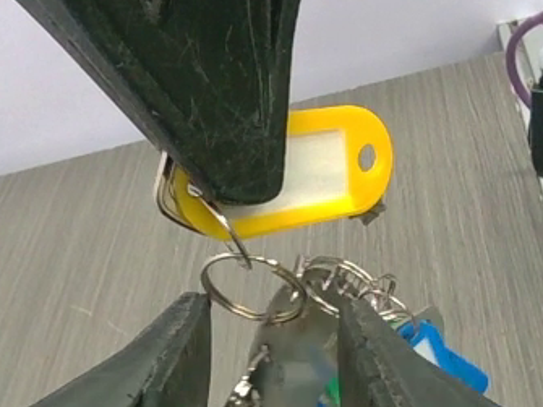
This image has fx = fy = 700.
Q1. What is the depth value of the point at (252, 60)? [m]
A1. The point at (252, 60) sits 0.114 m from the camera.

Q2. Please tell me the depth of the point at (209, 282) as seen from the camera. [m]
A2. Along the camera's viewing axis, the point at (209, 282) is 0.519 m out.

Q3. Relative to the camera, is the point at (454, 245) nearer than the point at (120, 244)?
A3. Yes.

